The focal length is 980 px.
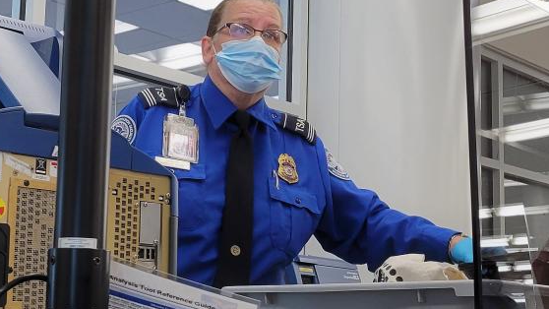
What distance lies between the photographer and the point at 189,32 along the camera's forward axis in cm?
542

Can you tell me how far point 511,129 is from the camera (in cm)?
103

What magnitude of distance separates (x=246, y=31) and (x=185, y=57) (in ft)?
9.41

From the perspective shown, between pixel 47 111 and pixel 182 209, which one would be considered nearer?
pixel 47 111

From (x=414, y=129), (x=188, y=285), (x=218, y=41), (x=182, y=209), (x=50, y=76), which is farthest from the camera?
(x=414, y=129)

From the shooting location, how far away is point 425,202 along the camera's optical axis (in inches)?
186

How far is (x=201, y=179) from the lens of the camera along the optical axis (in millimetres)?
1971

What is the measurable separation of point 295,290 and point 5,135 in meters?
0.42

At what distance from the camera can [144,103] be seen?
6.94ft

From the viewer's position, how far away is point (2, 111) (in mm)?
1101

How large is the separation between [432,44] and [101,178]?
4.26 metres

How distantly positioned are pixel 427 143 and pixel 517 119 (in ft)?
12.4

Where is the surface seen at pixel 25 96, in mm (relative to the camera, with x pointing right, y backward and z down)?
(-298, -1203, -69)

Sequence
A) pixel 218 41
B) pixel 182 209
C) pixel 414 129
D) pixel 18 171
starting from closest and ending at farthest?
pixel 18 171
pixel 182 209
pixel 218 41
pixel 414 129

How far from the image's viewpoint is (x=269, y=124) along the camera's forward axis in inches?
83.4

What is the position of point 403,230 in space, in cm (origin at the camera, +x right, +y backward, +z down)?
(25, -189, 15)

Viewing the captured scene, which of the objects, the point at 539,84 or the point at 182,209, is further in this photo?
the point at 182,209

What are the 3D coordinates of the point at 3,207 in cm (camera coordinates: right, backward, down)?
(-29, -107, 6)

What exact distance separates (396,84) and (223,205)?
9.88 feet

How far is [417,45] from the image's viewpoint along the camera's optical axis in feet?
16.1

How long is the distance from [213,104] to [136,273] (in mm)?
1282

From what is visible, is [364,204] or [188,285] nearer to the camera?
[188,285]

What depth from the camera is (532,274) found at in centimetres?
100
